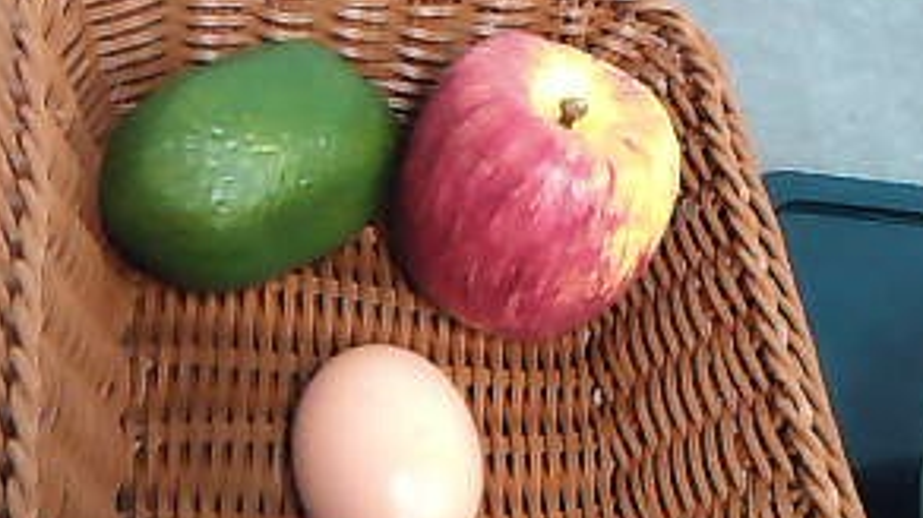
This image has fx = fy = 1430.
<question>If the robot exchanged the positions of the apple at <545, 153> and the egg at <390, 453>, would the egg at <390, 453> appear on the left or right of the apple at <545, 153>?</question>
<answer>Right</answer>
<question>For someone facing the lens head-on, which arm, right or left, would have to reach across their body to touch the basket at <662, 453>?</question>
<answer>Right</answer>
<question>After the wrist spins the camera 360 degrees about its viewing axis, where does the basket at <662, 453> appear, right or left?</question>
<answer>Right</answer>
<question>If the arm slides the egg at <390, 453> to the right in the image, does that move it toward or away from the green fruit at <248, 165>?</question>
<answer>Away from</answer>
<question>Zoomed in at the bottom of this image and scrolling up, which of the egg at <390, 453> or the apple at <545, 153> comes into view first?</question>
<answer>The egg</answer>
